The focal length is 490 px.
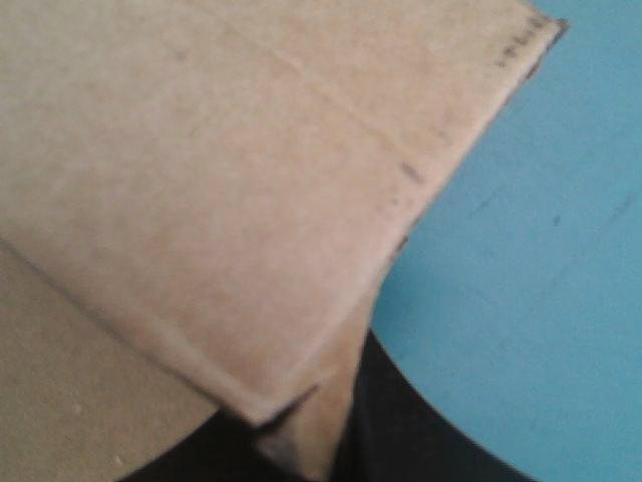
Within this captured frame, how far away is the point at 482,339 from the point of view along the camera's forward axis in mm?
272

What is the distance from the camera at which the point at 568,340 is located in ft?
0.887

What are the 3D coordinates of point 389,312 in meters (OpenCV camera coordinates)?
(0.038, 0.053, 0.274)

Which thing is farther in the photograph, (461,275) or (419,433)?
(461,275)

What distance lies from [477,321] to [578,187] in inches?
3.62

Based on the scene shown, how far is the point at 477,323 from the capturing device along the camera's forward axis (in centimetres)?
27.2

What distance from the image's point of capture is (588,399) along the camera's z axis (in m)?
0.269

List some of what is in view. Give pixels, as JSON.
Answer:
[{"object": "board", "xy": [202, 181]}]

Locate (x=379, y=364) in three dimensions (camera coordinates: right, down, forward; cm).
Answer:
(1.1, 2.8, 9.4)

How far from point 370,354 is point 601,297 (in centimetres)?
22.6

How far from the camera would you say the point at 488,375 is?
0.271 m

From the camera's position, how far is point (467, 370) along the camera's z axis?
10.69 inches

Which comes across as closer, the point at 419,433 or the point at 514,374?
the point at 419,433

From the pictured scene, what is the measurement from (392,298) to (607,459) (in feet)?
0.465

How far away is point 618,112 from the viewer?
275 millimetres

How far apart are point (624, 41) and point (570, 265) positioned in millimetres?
127

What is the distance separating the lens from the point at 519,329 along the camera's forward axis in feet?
0.891
